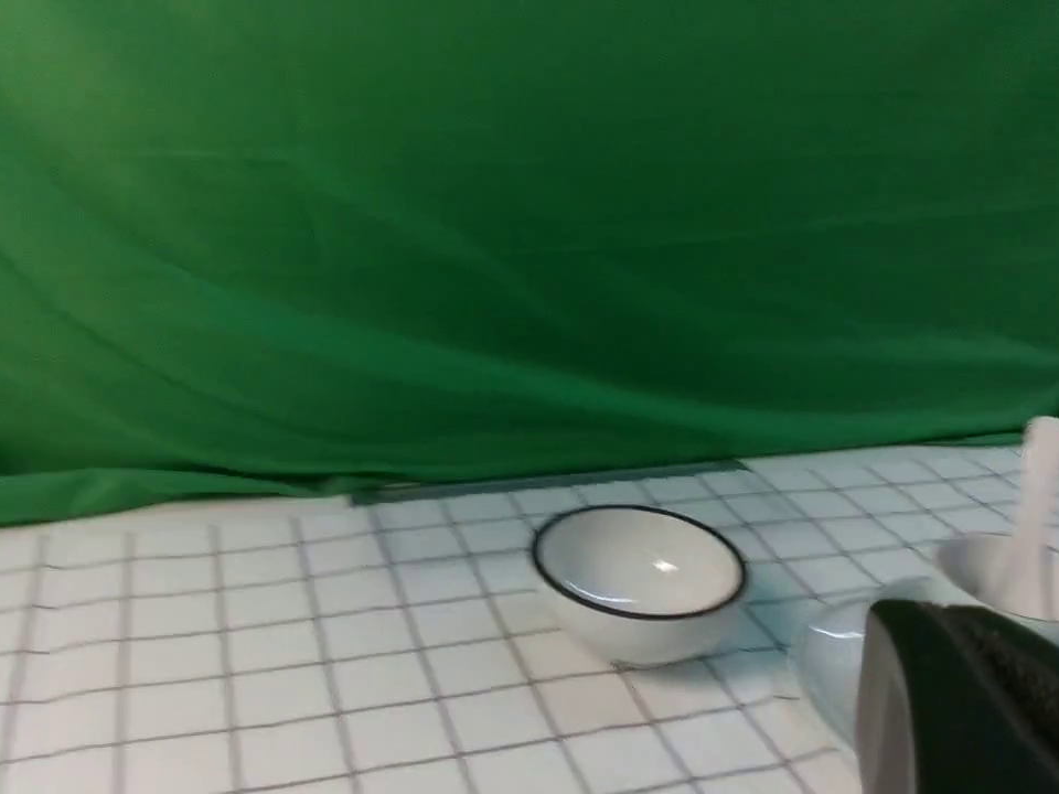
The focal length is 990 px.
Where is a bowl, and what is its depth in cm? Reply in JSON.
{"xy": [642, 575], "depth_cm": 54.4}
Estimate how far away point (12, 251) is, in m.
0.569
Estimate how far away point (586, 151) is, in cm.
65.2
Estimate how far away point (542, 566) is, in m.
0.499
